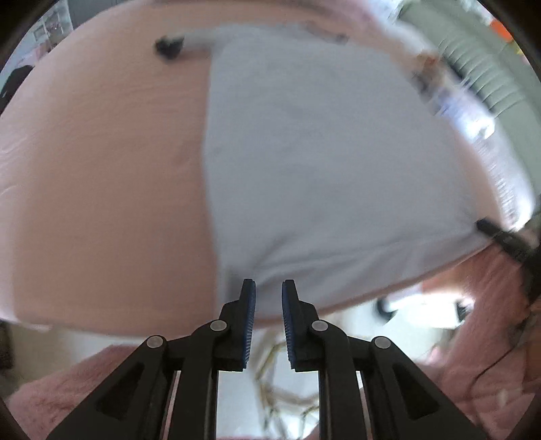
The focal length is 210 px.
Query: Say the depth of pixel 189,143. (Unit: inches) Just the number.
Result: 6.9
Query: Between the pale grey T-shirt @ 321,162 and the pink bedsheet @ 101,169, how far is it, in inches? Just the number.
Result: 8.7
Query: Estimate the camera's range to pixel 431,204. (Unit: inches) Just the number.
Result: 8.1
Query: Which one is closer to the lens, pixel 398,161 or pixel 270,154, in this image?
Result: pixel 270,154
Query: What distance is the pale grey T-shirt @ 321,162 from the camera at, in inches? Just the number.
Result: 7.2
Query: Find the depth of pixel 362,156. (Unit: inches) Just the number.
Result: 7.8
